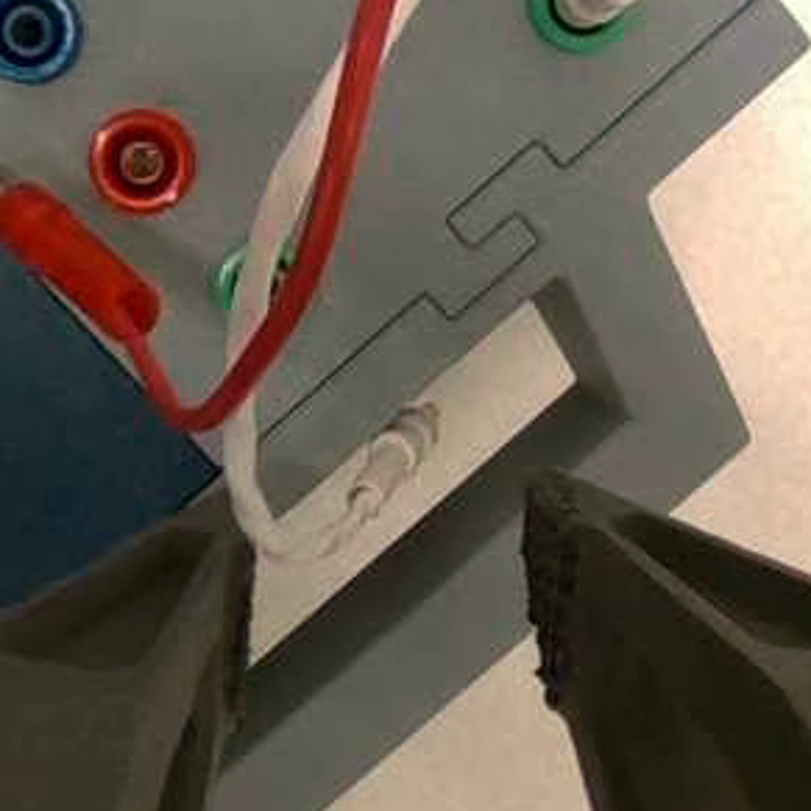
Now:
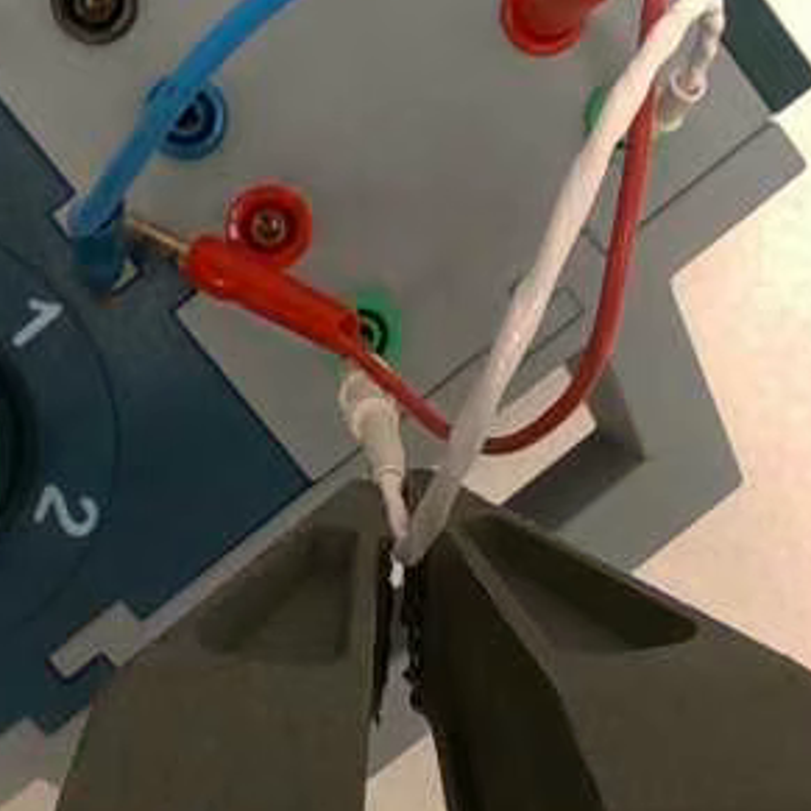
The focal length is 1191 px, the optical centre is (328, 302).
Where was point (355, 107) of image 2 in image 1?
[238, 5]
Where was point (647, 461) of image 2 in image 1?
[630, 420]
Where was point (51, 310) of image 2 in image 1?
out of view
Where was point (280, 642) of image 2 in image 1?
on the gripper
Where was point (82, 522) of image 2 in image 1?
out of view
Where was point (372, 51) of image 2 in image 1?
out of view
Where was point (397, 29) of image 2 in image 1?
out of view
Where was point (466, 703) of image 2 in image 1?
on the gripper
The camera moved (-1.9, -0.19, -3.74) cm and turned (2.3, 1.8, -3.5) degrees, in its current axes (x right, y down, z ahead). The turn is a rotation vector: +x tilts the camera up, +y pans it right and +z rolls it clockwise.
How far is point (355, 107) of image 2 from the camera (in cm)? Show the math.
In image 1: (238, 5)
Lens distortion: small
Without the rotation = (238, 5) rotated by (-2.3, -1.8, 3.5) degrees = (218, 49)
Disparity in x = 218 − 355 = -137 px
Pixels from centre = 218 − 328 = -110 px
Depth = (focal length × move right − pixels from centre × move ahead) / disparity = (1191 × (-1.9) − (-110) × (-3.74)) / (-137) = (-2262.9 − 411.4) / (-137) = -2674.3 / (-137) = 19.5 cm
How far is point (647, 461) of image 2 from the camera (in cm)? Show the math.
In image 1: (630, 420)
Lens distortion: small
Without the rotation = (630, 420) rotated by (-2.3, -1.8, 3.5) degrees = (583, 485)
Disparity in x = 583 − 647 = -64 px
Pixels from centre = 583 − 328 = 255 px
Depth = (focal length × move right − pixels from centre × move ahead) / disparity = (1191 × (-1.9) − 255 × (-3.74)) / (-64) = (-2262.9 − (-953.7)) / (-64) = -1309.2 / (-64) = 20.5 cm
